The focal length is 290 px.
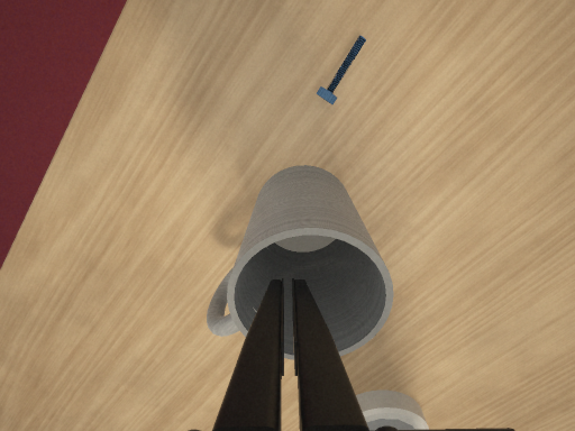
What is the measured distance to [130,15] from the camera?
0.532 feet

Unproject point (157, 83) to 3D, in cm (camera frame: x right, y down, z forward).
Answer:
(-7.9, -8.1, 17.6)

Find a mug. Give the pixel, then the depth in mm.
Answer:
(309,258), 207 mm

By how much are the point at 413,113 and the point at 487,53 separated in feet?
0.162

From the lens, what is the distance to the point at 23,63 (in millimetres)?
981

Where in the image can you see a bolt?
[340, 72]

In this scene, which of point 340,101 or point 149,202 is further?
point 149,202

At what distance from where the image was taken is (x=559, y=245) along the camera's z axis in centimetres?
21.4

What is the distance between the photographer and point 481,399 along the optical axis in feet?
0.930

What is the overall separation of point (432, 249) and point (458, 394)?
0.172 m

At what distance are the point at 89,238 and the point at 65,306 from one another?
0.078m

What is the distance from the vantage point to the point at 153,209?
210 mm

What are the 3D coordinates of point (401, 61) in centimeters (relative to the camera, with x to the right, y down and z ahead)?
(6.7, -9.0, 16.8)

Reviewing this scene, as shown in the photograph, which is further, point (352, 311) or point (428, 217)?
point (428, 217)

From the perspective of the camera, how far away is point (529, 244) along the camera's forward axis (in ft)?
0.703

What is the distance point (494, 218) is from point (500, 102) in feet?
0.261

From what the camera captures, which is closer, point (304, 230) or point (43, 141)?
point (304, 230)

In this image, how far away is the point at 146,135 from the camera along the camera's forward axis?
0.619 feet

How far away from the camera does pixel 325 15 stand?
16.0cm
